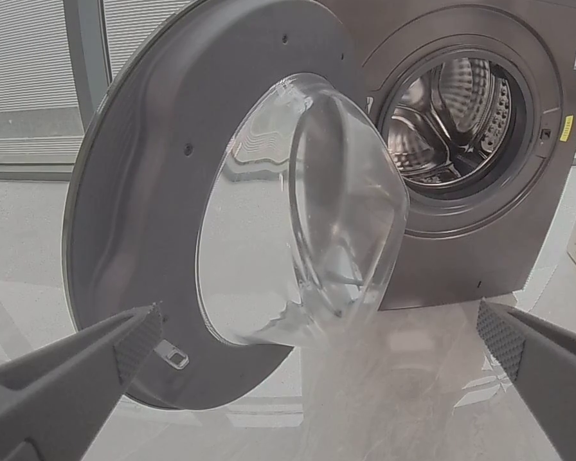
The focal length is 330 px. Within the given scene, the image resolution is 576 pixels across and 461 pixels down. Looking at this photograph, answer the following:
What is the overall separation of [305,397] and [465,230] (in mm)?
468

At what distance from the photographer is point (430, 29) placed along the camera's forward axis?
16.70 inches

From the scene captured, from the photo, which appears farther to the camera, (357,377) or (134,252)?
(357,377)

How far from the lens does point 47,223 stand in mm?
1119

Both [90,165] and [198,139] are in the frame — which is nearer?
[90,165]

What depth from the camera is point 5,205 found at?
3.951ft

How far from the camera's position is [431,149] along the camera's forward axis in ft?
2.769

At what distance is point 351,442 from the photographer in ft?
1.904

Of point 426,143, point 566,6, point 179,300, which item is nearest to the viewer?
point 179,300

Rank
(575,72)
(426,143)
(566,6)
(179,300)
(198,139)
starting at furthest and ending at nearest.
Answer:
(426,143) > (575,72) > (566,6) > (179,300) > (198,139)

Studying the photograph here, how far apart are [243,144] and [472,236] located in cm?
60.7

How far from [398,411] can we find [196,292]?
55.1 centimetres

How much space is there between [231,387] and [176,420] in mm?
392

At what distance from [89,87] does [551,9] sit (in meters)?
1.384

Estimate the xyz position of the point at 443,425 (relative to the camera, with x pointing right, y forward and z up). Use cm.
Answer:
(28.3, 58.1, -38.6)

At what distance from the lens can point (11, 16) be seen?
976 millimetres

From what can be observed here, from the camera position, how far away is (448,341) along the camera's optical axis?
73.1 cm

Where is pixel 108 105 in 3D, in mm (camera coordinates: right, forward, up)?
(-106, 173, 68)

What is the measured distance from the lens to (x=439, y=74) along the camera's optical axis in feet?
2.335

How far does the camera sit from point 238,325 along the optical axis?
0.293 metres

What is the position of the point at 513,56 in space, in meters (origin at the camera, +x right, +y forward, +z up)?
(0.388, 0.442, 0.277)

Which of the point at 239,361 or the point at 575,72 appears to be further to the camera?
the point at 575,72

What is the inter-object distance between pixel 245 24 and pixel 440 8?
379 millimetres
